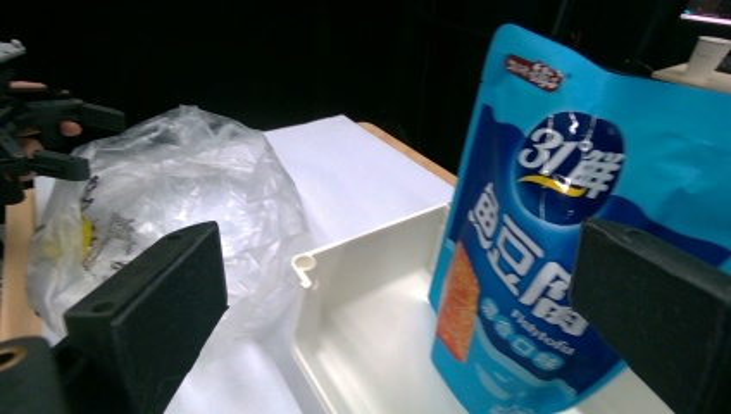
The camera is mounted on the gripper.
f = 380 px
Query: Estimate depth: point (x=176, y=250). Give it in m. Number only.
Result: 0.077
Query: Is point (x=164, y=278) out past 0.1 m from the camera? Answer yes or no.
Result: no
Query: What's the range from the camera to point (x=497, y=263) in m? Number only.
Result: 0.243
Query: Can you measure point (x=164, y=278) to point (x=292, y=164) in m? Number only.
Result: 0.528
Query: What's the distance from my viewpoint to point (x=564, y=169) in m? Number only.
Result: 0.204
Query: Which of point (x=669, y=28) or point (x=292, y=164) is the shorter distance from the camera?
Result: point (x=292, y=164)
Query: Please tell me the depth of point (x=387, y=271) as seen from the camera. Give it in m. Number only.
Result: 0.387
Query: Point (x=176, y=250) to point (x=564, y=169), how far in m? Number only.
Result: 0.198
